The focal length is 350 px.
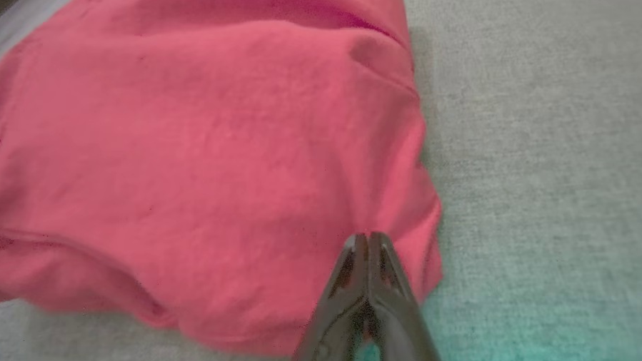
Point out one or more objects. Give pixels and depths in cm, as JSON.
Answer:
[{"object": "garment", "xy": [191, 130], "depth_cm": 11.8}]

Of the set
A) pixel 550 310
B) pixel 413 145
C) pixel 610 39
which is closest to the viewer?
pixel 550 310

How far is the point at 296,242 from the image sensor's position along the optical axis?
0.10m

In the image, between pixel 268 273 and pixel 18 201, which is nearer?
pixel 268 273

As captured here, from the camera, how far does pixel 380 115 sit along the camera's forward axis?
0.368ft

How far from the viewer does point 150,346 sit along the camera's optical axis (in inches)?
4.36

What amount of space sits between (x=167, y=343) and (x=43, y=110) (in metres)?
0.09

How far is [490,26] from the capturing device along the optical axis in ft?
0.56

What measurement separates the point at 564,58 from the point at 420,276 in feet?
0.40

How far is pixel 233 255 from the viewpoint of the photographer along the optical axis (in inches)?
3.73

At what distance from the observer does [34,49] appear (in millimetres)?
150

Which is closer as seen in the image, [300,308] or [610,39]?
[300,308]

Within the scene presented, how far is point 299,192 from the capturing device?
0.330 ft

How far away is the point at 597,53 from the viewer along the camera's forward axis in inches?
5.54

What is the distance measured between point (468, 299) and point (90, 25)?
0.17 meters

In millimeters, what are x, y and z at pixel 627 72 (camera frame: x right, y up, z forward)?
(122, 44, 130)

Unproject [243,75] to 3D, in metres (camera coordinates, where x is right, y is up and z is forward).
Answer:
(-0.024, 0.034, 0.122)

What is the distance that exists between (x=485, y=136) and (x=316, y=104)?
0.210 feet
